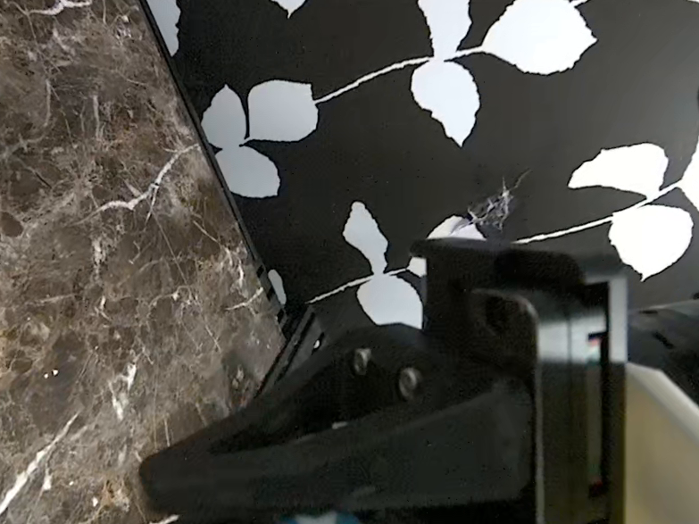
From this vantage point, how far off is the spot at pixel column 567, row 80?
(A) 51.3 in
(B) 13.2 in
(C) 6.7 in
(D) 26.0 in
D
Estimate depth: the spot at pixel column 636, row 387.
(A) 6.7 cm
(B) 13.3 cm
B
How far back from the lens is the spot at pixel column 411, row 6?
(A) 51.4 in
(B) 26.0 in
B
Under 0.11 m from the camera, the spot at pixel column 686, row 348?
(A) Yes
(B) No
B
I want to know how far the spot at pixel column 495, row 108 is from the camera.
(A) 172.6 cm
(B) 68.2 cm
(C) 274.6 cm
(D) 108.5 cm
B
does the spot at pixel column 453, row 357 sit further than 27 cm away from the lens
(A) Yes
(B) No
B
